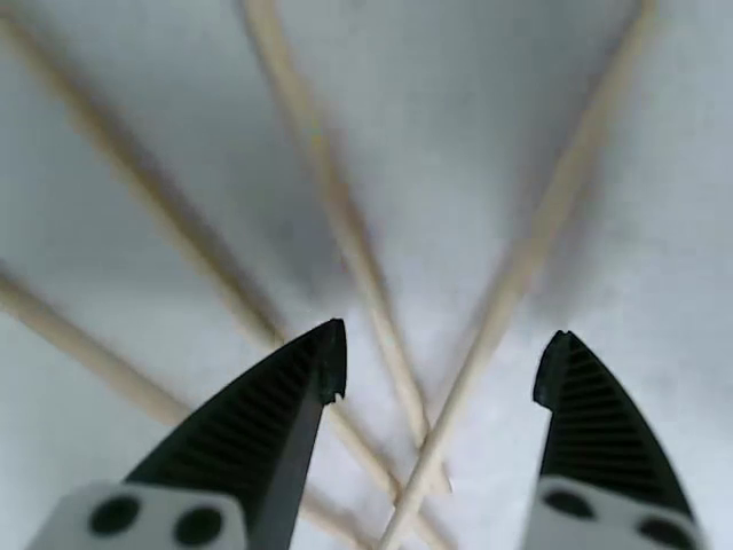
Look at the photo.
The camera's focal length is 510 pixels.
the spot at <302, 413> distance from the spot at <269, 94> (mm)	65
camera range to the spot at <612, 172> (mm)	111
the spot at <302, 413> depth (from camera) (mm)	103
viewer distance to the spot at <330, 419> (mm)	143
the spot at <330, 419> to the spot at <38, 265> straight line (mm)	82
